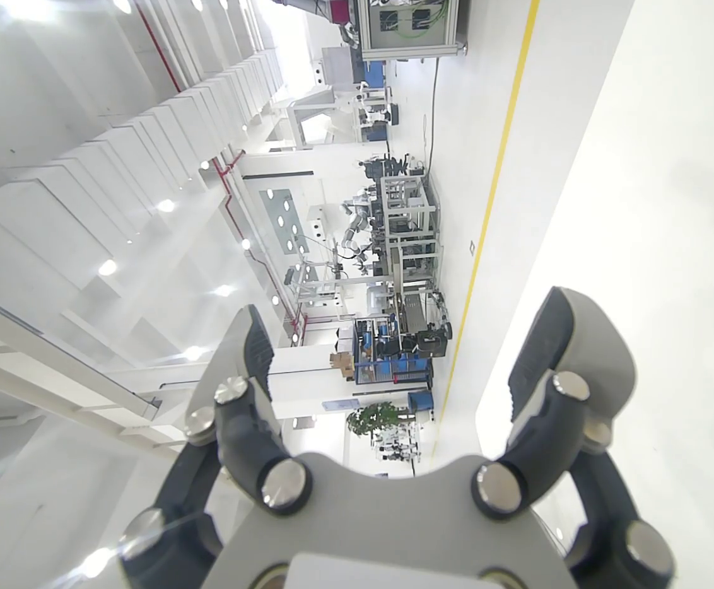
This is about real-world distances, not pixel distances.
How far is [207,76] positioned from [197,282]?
3.162 meters

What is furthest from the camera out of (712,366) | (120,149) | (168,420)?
(168,420)

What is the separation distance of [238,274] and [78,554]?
14.854 feet

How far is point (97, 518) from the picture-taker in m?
4.107

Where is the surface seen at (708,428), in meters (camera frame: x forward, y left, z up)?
(0.176, -0.260, -0.100)

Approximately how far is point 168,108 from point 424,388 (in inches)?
229.16

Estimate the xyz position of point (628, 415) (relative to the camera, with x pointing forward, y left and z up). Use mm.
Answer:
(248, -271, -121)

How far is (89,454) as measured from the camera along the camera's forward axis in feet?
13.118

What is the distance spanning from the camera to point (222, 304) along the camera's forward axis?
19.756 ft

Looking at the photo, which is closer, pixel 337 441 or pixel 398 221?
pixel 398 221

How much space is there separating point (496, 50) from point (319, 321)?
6.369m

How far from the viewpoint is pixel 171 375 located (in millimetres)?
4738

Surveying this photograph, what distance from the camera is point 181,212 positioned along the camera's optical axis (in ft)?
15.627

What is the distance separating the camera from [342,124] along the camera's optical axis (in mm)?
5928

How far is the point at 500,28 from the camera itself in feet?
5.573

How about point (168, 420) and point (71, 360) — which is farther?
point (168, 420)

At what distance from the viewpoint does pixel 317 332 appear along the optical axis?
24.132 feet

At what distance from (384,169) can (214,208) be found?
3.134 m

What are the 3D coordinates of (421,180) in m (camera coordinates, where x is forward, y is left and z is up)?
(4.415, -1.083, 1.868)

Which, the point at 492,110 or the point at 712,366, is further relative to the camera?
the point at 492,110

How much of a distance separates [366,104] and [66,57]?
452.6 cm

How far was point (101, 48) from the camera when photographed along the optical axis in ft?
8.165

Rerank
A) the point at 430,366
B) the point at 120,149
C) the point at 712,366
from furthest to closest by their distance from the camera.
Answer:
the point at 430,366 → the point at 120,149 → the point at 712,366
